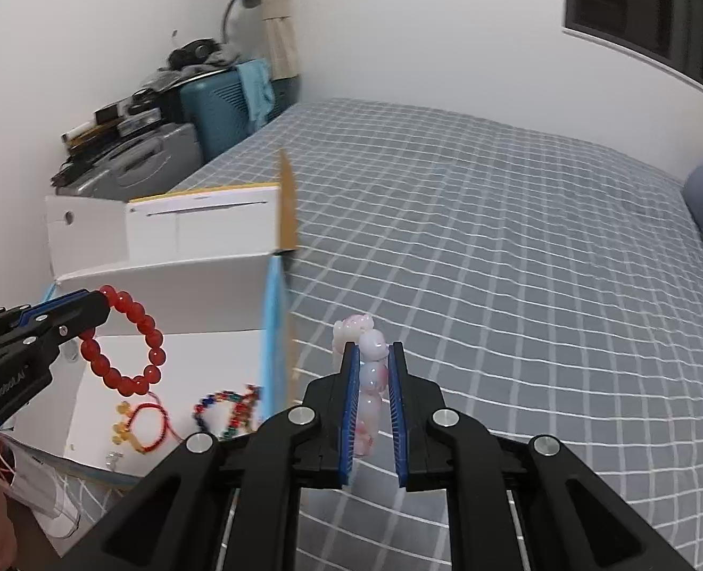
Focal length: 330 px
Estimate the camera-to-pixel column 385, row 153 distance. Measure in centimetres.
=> Estimated at 84.3 cm.
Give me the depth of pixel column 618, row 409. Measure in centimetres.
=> 27.9 cm from the camera.
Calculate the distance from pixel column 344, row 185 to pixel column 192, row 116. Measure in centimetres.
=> ~58.3 cm
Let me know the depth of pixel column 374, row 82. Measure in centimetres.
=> Maybe 102.3 cm.
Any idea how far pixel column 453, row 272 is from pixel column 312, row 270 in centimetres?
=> Roughly 21.7 cm in a straight line.
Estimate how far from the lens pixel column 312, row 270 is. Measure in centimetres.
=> It's roughly 50.1 cm from the lens.
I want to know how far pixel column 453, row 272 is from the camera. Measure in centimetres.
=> I'd say 48.8 cm.
